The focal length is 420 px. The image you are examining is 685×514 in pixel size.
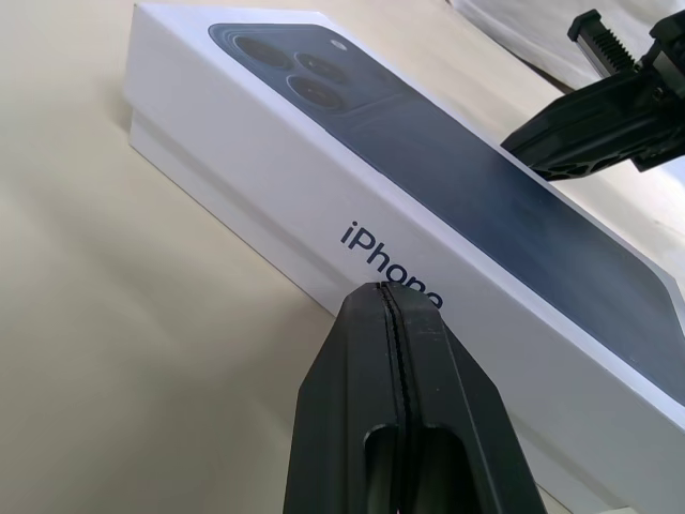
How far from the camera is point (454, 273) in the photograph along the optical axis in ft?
0.298

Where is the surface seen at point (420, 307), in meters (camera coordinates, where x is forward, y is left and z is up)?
(0.079, -0.015, -0.009)

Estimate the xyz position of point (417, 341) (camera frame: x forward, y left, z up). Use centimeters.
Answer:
(6.9, -1.3, -1.3)

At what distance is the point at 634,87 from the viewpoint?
0.162 meters

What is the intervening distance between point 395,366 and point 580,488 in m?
0.076

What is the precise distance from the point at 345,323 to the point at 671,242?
37.0cm

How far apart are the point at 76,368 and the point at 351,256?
0.061 meters

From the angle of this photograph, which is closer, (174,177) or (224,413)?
(224,413)

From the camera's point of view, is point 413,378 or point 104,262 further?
point 104,262

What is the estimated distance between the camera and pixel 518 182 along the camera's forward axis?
0.504 ft

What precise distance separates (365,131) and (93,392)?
0.282 ft

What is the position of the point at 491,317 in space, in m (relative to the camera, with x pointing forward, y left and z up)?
(0.091, -0.033, -0.013)

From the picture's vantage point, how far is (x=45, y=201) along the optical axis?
98mm

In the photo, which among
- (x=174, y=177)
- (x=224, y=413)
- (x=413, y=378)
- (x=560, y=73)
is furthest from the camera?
(x=560, y=73)

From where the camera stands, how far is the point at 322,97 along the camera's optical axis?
0.113 metres

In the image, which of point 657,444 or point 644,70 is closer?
point 657,444

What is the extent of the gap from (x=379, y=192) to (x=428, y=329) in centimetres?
3.4

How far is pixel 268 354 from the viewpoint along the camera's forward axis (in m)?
0.101

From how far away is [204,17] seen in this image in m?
0.112

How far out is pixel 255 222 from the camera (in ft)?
0.369

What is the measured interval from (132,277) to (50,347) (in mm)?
22

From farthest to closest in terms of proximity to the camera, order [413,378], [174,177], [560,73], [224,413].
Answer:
1. [560,73]
2. [174,177]
3. [224,413]
4. [413,378]

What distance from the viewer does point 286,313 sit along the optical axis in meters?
0.112
